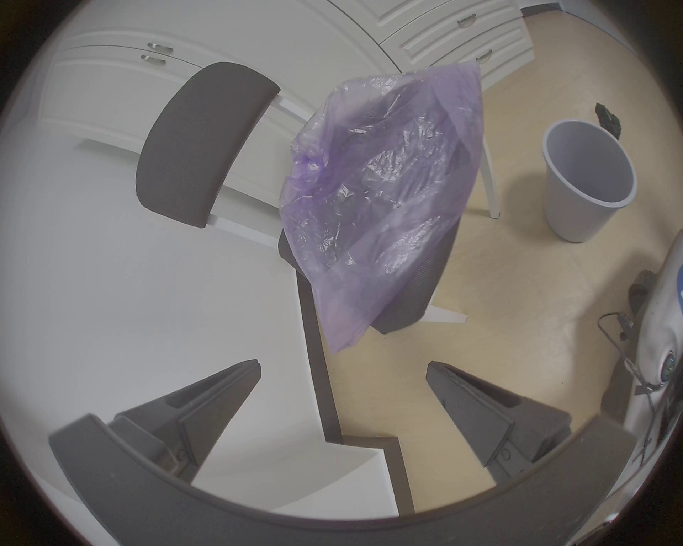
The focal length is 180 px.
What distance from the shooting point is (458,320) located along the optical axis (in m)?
0.407

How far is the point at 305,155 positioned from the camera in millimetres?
302

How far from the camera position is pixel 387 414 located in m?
0.549

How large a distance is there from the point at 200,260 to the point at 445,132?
872mm

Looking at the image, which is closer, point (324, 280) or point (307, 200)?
point (324, 280)

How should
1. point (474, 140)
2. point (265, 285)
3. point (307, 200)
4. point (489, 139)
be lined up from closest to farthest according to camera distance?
1. point (474, 140)
2. point (307, 200)
3. point (489, 139)
4. point (265, 285)

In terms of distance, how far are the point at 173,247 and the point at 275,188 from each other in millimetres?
515

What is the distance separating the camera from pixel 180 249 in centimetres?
61.1

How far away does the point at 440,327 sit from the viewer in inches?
20.19

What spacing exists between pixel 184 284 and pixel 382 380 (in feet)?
2.691

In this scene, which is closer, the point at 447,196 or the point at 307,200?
the point at 447,196

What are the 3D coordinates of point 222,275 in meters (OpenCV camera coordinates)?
(-0.508, 0.007, 0.702)

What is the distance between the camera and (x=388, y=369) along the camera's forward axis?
59.8cm

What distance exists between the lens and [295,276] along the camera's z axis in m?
1.001

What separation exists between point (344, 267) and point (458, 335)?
0.493 metres

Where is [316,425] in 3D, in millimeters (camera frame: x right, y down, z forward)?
(-100, 619, 613)

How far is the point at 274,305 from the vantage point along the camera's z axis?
81.6 centimetres

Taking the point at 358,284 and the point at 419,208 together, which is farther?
the point at 358,284

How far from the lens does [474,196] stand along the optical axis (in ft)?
1.655

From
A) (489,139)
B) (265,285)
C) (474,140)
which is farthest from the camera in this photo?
(265,285)

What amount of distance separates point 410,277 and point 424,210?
5.8 cm

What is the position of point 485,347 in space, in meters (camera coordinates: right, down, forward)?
(0.396, 0.203, 0.403)

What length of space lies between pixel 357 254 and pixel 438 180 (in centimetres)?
9.2
